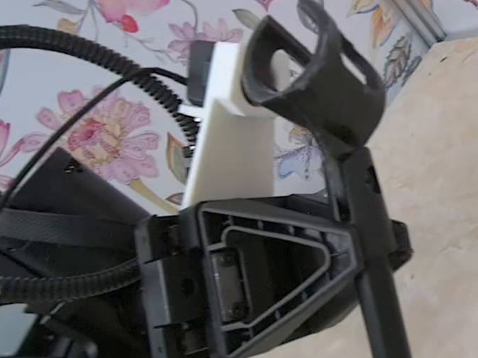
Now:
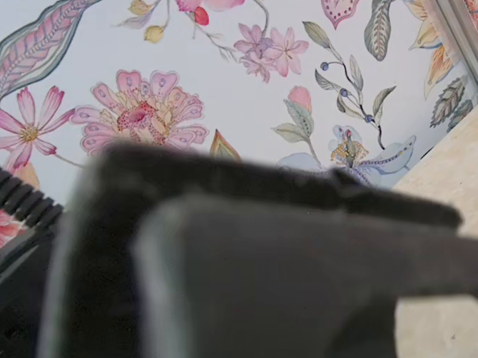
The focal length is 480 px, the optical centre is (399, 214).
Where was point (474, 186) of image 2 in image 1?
[424, 133]
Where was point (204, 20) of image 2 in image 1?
[133, 27]
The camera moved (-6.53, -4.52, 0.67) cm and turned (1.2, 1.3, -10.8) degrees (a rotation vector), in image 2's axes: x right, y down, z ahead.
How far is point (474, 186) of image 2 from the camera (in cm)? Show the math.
Match in image 1: (424, 133)
Lens distortion: small, but non-square pixels can throw off triangulation
Depth by eye ≈ 63.9 cm
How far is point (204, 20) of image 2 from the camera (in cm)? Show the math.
Match in image 1: (133, 27)
Lens distortion: small, but non-square pixels can throw off triangulation
Depth by eye ≈ 63.2 cm
